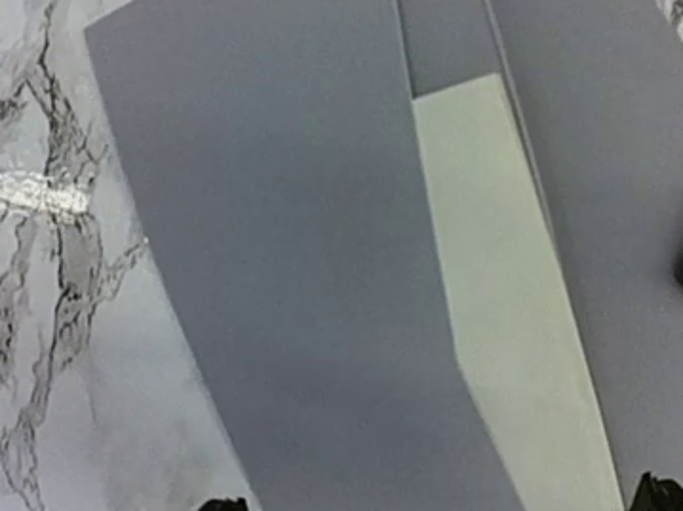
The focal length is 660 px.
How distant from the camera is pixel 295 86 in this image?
147 millimetres

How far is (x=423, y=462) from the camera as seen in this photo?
16.5cm

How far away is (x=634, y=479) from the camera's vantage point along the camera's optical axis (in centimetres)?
13.9

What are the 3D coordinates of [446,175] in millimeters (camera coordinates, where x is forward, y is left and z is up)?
(135, -22, 17)

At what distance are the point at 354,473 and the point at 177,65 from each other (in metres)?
0.121

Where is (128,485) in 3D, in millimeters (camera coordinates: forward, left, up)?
(193, 68, -72)

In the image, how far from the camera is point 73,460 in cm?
18.6

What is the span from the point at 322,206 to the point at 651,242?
74 millimetres

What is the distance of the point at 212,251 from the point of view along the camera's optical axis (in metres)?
0.178

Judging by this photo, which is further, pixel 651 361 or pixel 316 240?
pixel 316 240

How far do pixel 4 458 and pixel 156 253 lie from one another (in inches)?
3.19

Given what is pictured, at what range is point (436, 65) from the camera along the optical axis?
0.420 feet

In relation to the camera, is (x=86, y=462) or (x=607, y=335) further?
(x=86, y=462)

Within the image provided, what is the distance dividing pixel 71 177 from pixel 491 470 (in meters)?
0.141

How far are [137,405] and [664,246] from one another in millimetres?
153

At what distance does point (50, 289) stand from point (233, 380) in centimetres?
6.0

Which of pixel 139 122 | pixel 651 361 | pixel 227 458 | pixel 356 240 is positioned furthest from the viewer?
pixel 227 458

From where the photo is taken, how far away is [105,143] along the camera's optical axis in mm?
184

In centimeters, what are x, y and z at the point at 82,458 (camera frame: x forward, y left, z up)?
(18.7, 8.1, -6.3)

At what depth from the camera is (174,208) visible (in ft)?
0.592

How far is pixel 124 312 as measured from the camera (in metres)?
0.189

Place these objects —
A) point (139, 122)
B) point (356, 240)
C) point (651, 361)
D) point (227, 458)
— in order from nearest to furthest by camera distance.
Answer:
1. point (651, 361)
2. point (356, 240)
3. point (139, 122)
4. point (227, 458)
